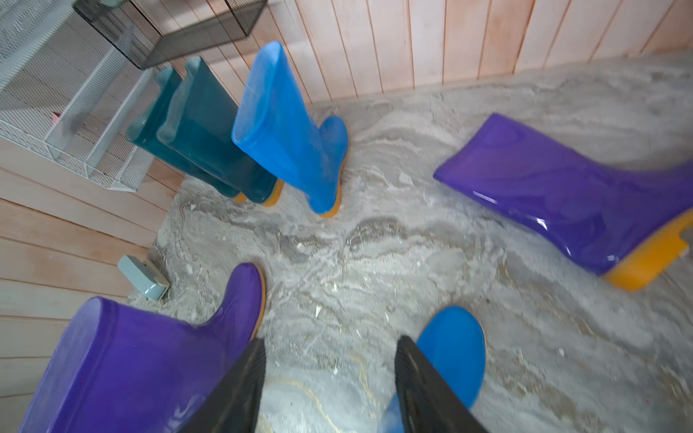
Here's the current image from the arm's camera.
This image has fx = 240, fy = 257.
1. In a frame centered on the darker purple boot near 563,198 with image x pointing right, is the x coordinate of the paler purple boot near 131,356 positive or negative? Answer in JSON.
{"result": "negative"}
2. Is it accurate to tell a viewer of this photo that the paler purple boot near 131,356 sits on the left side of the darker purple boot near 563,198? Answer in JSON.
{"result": "yes"}
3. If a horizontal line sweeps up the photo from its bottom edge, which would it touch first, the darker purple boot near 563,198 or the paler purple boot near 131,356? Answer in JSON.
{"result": "the paler purple boot"}
